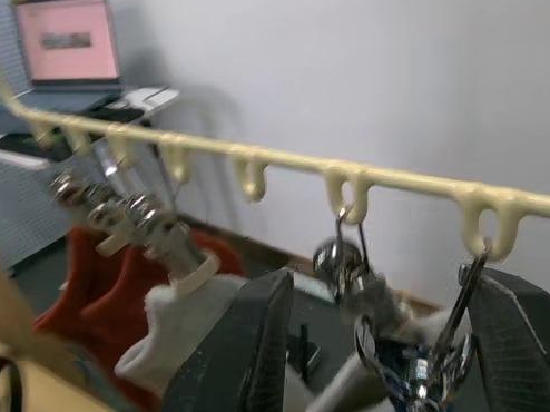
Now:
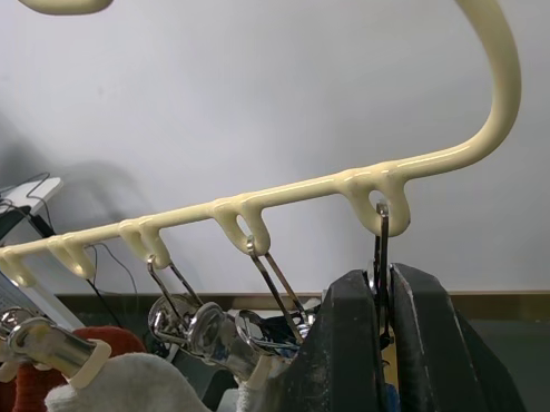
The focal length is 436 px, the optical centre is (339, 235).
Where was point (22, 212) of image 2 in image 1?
[136, 113]
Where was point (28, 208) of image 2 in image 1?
[142, 112]
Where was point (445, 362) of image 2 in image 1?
on the gripper
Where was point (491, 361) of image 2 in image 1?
on the gripper
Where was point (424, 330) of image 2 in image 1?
on the gripper
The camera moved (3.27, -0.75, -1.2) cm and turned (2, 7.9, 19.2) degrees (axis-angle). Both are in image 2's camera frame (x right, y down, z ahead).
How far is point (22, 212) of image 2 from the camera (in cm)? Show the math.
Match in image 1: (136, 113)
Lens distortion: too large to triangulate
Estimated depth ≈ 101.7 cm
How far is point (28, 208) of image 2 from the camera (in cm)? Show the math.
Match in image 1: (142, 112)
Lens distortion: too large to triangulate
Estimated depth ≈ 101.8 cm
